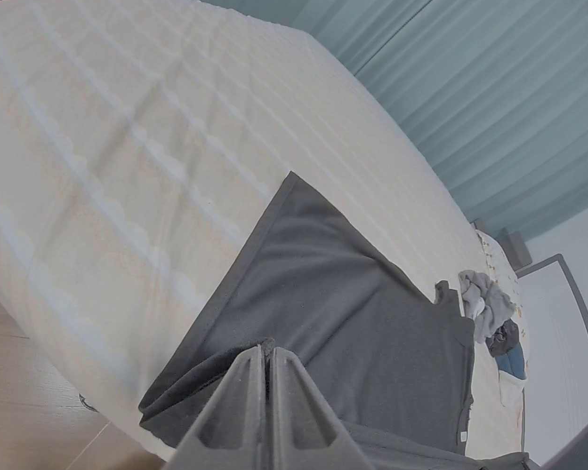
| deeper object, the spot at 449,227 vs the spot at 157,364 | the spot at 449,227 |
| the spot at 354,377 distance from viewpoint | 243 millimetres |
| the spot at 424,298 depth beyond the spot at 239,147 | 128 millimetres |
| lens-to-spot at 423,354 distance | 356 millimetres |
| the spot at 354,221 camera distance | 396 millimetres |
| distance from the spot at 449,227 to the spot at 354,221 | 659 millimetres |
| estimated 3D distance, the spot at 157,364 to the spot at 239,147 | 258 millimetres |
